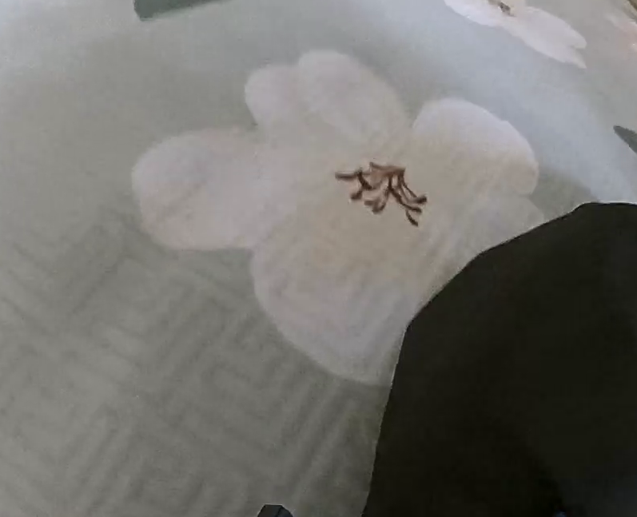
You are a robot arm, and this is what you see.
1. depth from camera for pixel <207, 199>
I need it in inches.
~8 inches
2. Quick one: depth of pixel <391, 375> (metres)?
~0.16 metres
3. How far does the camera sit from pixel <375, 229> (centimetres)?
~20 centimetres
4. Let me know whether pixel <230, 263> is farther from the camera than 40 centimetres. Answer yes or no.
no
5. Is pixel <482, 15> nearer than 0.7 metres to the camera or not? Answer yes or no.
yes
